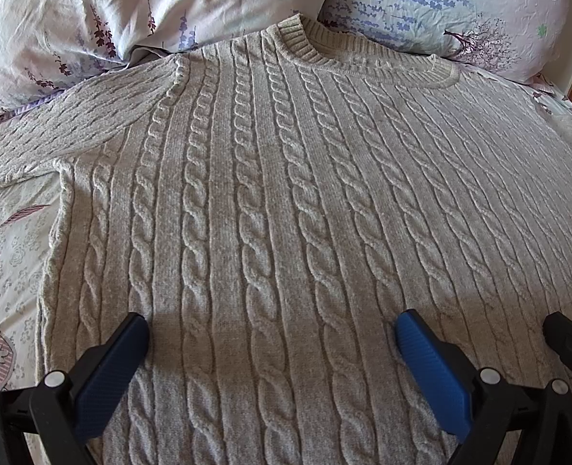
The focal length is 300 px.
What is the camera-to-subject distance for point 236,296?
0.099 m

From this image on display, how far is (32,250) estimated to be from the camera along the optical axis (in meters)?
0.103

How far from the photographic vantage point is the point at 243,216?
11.9 cm

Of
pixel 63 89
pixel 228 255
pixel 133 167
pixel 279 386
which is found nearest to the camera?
pixel 279 386

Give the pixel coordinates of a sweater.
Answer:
(275,219)

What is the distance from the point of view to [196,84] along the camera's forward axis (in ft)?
0.604

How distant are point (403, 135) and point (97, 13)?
25.1 cm

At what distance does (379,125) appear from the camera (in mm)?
164

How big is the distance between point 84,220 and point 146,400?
8.4 centimetres

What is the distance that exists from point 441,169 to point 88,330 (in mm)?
181

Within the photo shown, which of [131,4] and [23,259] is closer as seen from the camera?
[23,259]

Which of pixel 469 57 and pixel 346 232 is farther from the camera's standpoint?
pixel 469 57

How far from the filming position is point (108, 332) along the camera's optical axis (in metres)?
0.086

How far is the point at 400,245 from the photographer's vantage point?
114 millimetres

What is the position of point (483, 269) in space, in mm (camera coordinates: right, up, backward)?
(87, -15, -109)

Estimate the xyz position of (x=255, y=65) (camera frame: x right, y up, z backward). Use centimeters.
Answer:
(-2.2, 12.8, -20.1)

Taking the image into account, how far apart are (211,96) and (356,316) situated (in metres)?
0.158

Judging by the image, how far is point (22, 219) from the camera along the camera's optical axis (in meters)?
0.115
